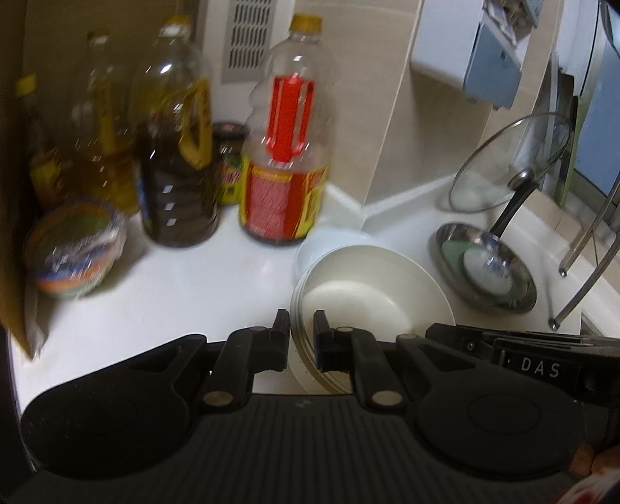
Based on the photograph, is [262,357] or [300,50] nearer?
[262,357]

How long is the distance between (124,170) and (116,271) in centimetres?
14.7

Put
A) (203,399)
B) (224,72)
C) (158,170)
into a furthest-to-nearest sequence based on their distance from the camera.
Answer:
1. (224,72)
2. (158,170)
3. (203,399)

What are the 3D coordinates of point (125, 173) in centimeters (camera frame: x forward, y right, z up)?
(35.5, -25.8, 10.5)

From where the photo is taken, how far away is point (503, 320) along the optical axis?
0.356 m

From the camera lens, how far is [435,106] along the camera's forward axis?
14.21 inches

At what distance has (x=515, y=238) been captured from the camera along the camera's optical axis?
0.559 metres

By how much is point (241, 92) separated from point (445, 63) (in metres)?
0.307

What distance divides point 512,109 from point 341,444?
76.5 centimetres

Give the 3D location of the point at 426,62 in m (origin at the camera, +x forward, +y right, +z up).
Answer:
(0.250, 0.135, 0.201)

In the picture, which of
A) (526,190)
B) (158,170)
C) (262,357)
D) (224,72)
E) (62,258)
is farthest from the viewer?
(526,190)

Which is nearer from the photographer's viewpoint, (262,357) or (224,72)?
(262,357)

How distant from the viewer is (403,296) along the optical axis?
20.8 centimetres

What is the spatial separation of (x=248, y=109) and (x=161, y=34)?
0.226 m

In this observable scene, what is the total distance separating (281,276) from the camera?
14.22 inches

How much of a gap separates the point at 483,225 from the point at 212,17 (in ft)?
2.166

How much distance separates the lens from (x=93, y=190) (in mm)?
339

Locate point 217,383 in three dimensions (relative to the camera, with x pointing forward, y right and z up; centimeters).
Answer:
(6.6, -2.2, -3.5)

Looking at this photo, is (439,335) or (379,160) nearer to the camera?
(439,335)

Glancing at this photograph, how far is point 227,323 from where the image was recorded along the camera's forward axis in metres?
0.296

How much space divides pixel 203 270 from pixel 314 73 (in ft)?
0.868

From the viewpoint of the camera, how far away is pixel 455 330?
164 millimetres

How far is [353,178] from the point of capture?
39.7 cm
